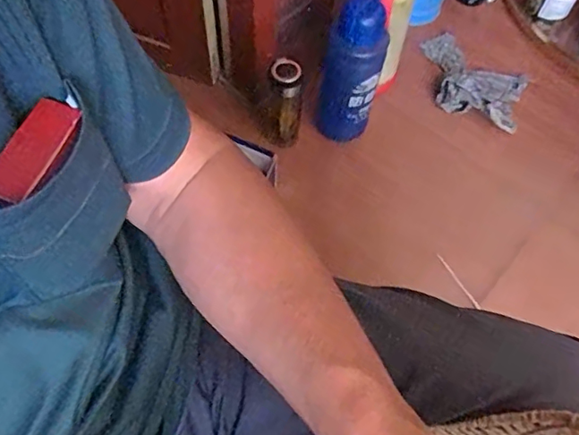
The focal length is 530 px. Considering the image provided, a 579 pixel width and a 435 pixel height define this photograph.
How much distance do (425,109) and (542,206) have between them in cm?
31.1

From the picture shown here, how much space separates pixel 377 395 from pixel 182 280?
156mm

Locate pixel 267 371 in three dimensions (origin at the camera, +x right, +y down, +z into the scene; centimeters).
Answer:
(-1.3, 9.2, 31.5)

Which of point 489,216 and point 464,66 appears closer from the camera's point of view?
point 489,216

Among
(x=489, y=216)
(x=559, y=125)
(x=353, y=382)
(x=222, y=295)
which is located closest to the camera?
(x=353, y=382)

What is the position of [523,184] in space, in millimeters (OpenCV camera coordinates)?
(472, -66, 1056)

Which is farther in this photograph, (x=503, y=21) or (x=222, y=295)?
(x=503, y=21)

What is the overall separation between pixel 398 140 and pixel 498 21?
0.413 m

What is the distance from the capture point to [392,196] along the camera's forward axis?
1.032m

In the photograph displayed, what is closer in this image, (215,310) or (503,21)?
(215,310)

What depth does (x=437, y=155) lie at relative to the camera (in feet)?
3.569

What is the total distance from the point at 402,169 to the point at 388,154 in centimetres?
4.2

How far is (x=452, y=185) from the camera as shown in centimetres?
104.7

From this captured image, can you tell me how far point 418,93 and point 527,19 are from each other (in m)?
0.337

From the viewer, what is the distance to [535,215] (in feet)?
3.286

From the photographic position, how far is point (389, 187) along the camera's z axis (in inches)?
40.94

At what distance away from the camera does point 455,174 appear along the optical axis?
106.4 centimetres

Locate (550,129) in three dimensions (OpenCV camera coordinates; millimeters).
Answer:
(564, -190, 1129)

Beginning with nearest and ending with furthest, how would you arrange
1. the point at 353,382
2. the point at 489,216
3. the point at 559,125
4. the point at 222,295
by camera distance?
the point at 353,382 → the point at 222,295 → the point at 489,216 → the point at 559,125

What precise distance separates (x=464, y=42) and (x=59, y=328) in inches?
47.04

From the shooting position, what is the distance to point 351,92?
935 millimetres

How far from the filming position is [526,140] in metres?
1.112

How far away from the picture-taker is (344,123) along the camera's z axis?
100.7 centimetres
